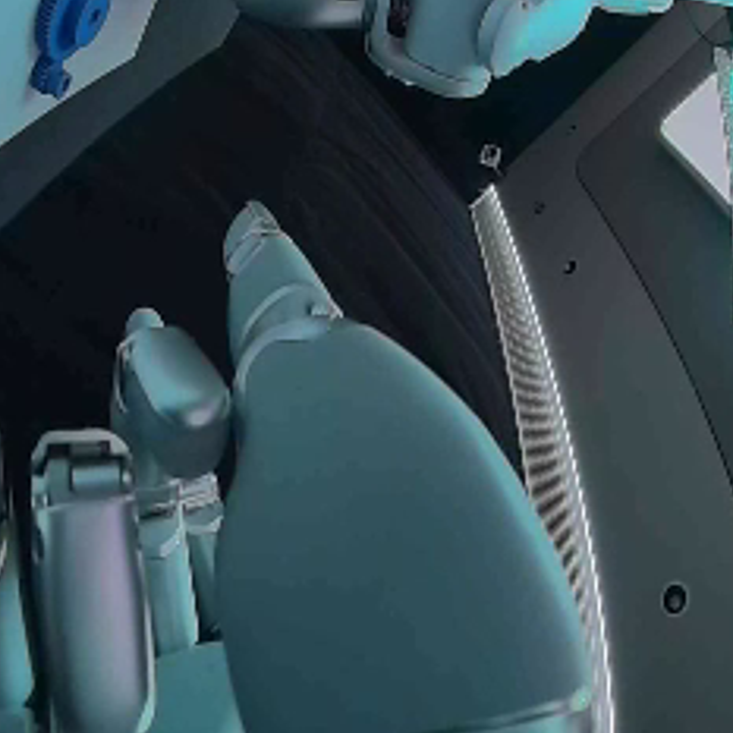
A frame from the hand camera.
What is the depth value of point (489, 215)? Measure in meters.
~2.62 m.
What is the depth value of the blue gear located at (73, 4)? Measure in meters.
~0.17 m.
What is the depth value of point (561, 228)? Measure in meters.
~2.14 m.
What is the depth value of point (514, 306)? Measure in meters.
~2.15 m.
